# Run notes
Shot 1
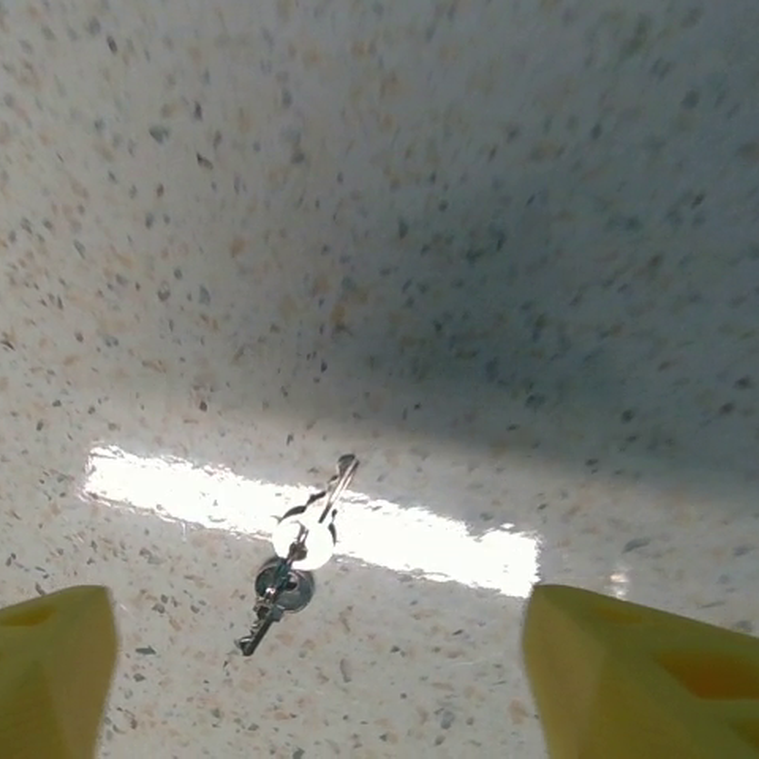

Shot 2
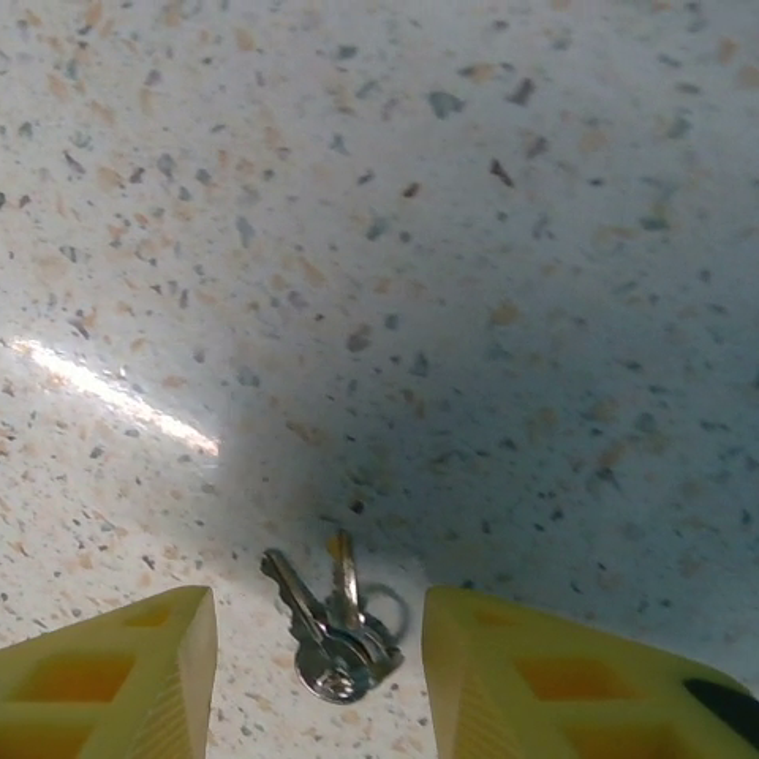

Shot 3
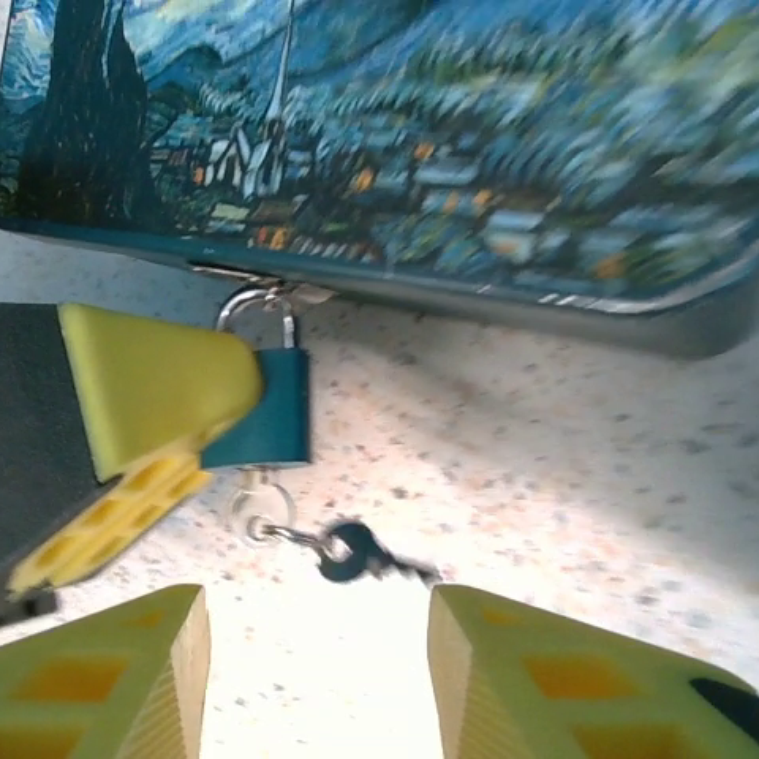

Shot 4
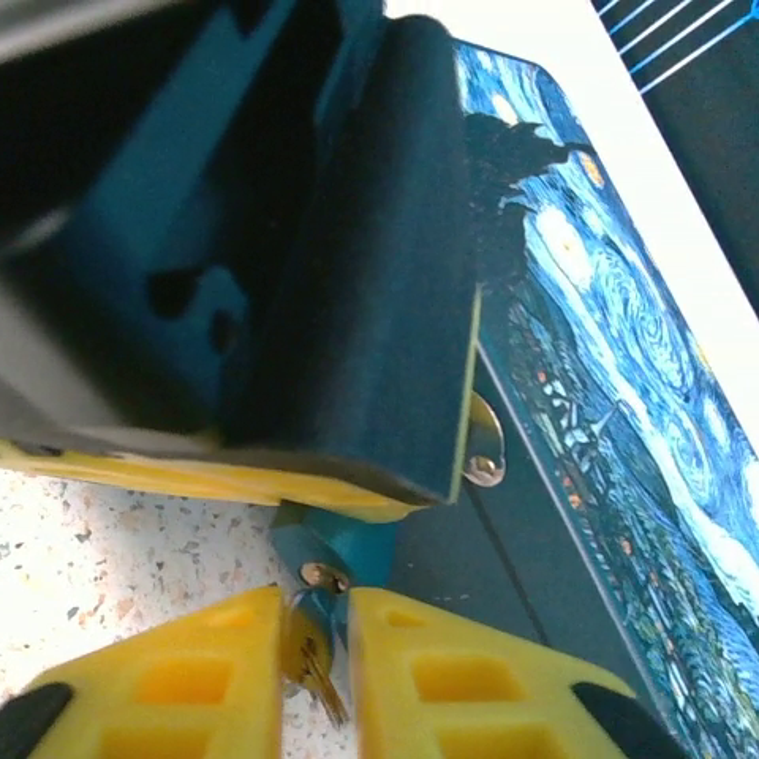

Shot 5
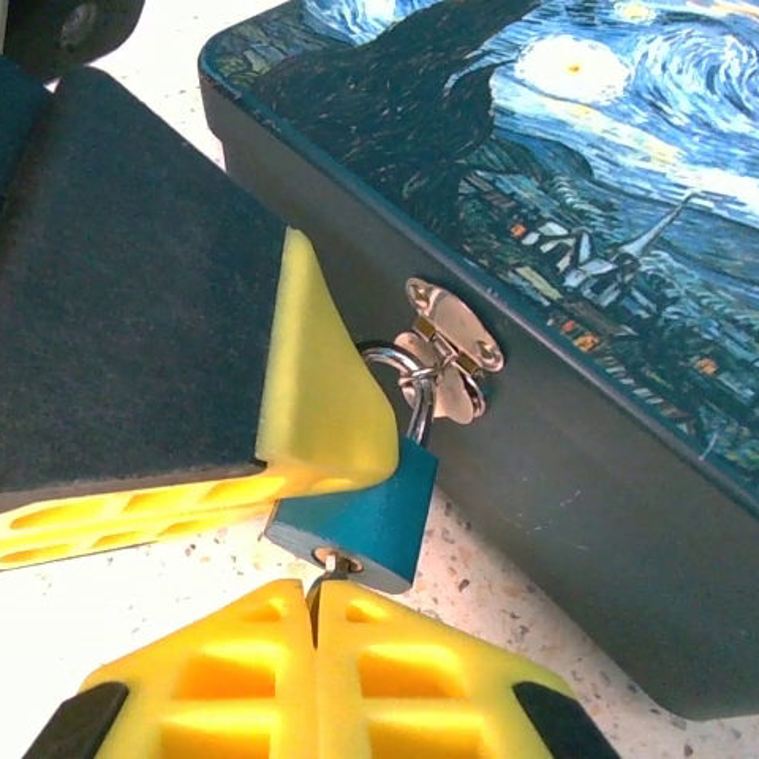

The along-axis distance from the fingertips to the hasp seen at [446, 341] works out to 0.04 metres.
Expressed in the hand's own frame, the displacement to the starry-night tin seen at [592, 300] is 0.05 metres right, 0.04 metres up and 0.03 metres forward.
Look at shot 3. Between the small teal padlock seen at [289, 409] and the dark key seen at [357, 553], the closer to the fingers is the small teal padlock.
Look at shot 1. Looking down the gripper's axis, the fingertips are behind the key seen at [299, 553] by 0.05 metres.
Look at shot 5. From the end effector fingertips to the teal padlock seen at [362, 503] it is 0.02 metres.
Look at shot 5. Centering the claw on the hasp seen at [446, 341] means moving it 0.02 metres right and 0.03 metres up.
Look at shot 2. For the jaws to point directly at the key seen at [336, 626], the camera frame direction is down.
